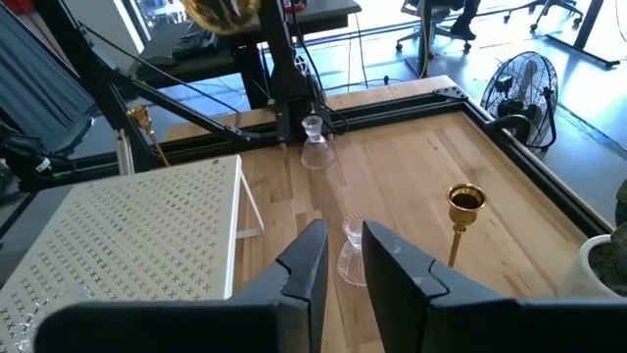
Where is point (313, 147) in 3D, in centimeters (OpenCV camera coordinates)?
(-1.4, -6.1, 64.8)

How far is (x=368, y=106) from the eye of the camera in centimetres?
77.2

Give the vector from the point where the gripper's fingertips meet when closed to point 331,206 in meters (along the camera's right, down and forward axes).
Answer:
(0.010, 0.033, 0.452)

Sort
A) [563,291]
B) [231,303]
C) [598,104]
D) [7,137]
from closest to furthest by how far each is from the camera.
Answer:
[231,303]
[563,291]
[7,137]
[598,104]

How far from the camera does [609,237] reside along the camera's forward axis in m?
0.360

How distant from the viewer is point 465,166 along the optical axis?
59.3cm

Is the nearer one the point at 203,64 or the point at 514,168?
the point at 514,168

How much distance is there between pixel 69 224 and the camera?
0.376 m

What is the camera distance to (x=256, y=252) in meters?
0.507

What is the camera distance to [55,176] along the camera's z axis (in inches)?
27.91

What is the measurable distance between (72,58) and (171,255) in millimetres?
445

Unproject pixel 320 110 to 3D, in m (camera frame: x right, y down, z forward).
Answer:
(0.003, -0.152, 0.718)

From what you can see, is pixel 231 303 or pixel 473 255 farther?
pixel 473 255

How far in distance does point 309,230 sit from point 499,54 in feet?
11.644

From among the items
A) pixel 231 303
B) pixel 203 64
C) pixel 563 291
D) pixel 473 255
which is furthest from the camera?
pixel 203 64

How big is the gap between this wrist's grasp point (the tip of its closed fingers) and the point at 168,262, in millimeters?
270

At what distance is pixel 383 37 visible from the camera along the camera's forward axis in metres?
3.598

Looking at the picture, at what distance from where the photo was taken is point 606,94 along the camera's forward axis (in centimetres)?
230.7

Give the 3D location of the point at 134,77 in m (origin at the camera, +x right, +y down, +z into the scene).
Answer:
(-0.350, -0.188, 0.594)

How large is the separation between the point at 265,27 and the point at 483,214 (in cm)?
47.2

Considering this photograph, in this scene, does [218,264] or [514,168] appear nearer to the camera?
[218,264]

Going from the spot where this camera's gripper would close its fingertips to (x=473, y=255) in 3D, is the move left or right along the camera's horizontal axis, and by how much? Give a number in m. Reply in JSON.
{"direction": "right", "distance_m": 0.210}

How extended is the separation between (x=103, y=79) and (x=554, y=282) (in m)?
0.782

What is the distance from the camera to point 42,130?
2.368m

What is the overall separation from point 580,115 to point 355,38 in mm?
2315

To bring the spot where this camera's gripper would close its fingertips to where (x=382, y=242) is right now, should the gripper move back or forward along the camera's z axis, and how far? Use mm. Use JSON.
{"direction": "back", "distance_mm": 24}

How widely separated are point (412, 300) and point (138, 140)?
726 mm
